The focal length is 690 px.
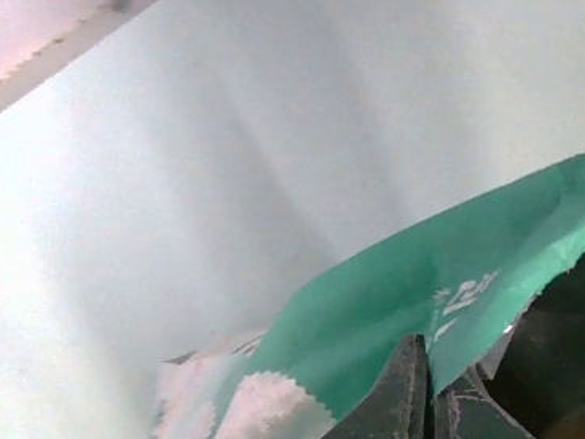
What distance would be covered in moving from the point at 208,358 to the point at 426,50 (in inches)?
9.77

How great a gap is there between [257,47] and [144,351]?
22.1cm

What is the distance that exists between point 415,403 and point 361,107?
36.5 centimetres

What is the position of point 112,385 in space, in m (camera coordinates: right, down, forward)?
(-0.122, 0.116, 0.504)

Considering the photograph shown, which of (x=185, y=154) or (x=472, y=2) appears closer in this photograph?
(x=472, y=2)

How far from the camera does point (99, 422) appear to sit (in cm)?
50.6

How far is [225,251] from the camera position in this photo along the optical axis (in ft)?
1.571

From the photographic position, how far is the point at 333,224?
0.451 meters

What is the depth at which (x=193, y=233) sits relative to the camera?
1.606 ft

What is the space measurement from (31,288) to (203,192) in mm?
149

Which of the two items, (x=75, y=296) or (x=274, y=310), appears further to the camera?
(x=75, y=296)

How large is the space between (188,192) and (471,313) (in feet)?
1.254

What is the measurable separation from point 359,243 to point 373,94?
3.78 inches

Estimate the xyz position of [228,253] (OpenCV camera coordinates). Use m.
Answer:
(-0.040, 0.023, 0.478)

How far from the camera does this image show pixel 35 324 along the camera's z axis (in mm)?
533

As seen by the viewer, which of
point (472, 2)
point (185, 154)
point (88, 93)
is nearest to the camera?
point (472, 2)

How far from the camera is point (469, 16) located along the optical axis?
0.427 meters

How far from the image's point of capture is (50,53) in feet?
1.817

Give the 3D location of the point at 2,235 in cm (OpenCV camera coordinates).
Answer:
(-20.4, 1.3, 55.0)

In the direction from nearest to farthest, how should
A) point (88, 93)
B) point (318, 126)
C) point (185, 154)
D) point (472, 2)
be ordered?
point (472, 2) → point (318, 126) → point (185, 154) → point (88, 93)

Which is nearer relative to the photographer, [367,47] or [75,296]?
[367,47]

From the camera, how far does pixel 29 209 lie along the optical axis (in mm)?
543

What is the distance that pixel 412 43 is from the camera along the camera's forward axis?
0.440 m
